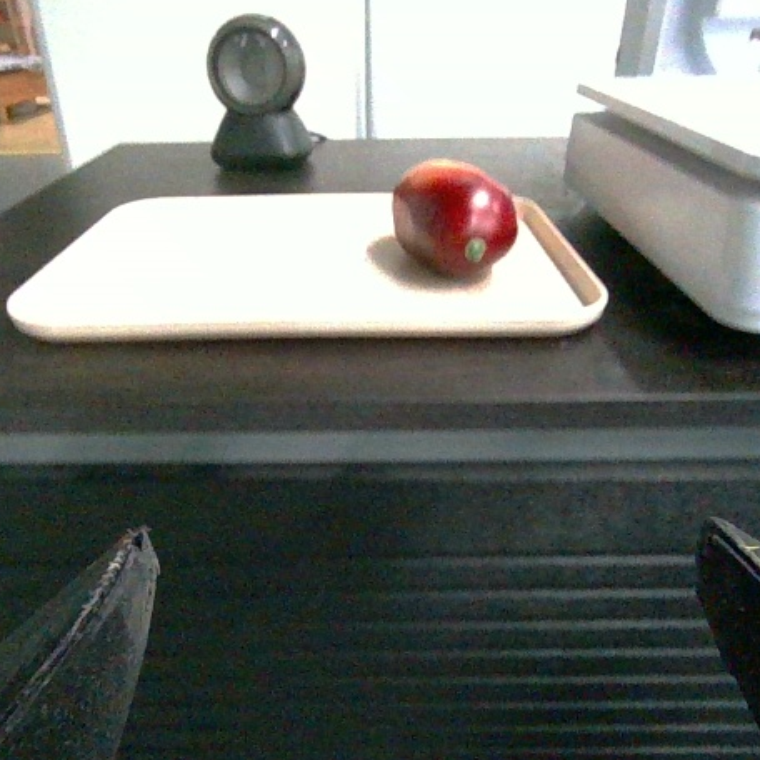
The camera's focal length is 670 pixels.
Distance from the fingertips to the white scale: 27 centimetres.
